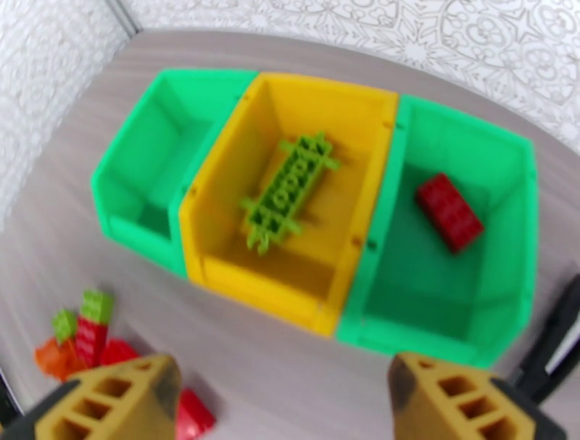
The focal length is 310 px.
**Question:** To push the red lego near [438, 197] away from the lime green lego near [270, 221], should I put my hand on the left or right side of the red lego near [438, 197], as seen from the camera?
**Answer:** left

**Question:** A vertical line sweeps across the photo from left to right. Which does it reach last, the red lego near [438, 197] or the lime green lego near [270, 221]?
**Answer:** the red lego

